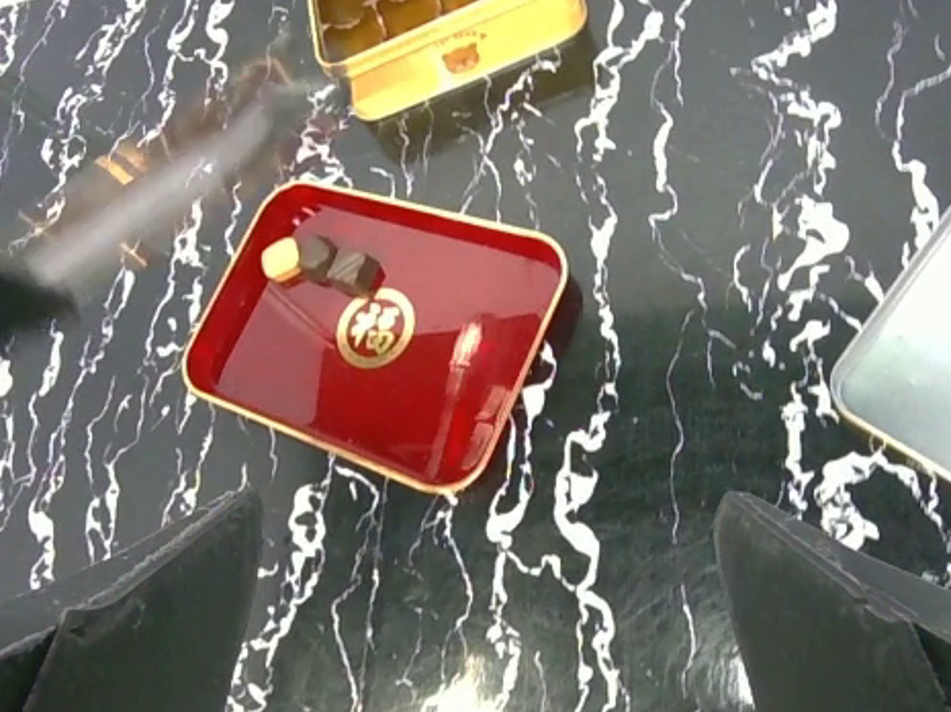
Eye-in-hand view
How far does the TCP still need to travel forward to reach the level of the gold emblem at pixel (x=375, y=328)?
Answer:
about 296 mm
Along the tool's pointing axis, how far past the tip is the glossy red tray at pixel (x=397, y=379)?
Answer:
about 259 mm
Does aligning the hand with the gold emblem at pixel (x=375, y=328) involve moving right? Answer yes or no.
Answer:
no
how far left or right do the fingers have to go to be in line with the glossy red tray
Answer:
left by 58 mm
